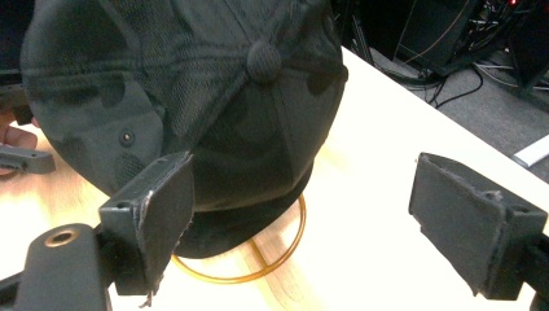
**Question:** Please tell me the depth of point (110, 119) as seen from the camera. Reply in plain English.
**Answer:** 15.6 centimetres from the camera.

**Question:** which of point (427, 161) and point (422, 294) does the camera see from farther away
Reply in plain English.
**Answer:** Point (422, 294) is the more distant one.

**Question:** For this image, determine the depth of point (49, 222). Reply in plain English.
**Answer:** It's roughly 30.0 centimetres from the lens.

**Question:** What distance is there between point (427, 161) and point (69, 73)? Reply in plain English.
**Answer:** Estimated: 17.2 centimetres.

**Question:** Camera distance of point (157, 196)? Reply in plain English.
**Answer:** Roughly 7.1 centimetres from the viewpoint.

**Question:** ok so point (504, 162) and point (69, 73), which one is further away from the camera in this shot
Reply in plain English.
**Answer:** Point (504, 162), by depth.

